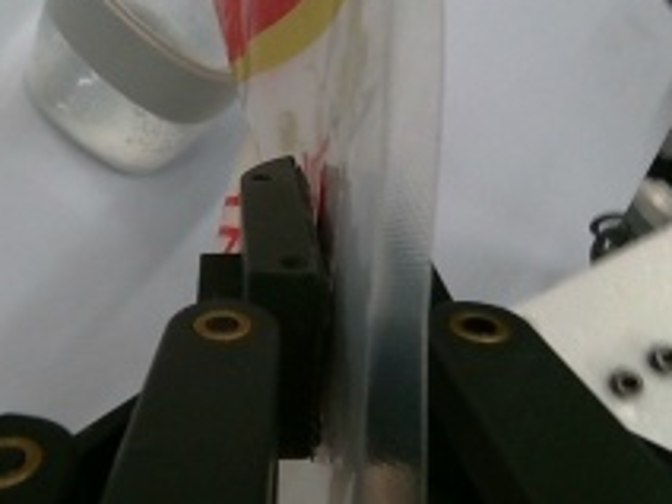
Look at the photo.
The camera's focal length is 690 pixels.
the spot at (188,103) camera distance: 21 cm
the spot at (420,483) distance to camera: 7 cm
depth reading for the spot at (299,340): 9 cm
